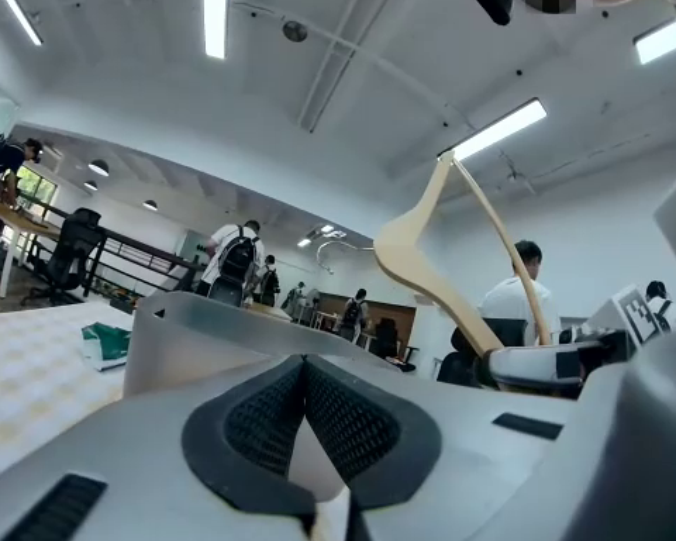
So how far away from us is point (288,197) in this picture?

roughly 3.0 m

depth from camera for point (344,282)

roughly 6.6 m

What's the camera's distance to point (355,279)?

roughly 6.3 m

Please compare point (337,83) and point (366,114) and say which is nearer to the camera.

point (337,83)

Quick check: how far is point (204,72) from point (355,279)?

roughly 5.9 m

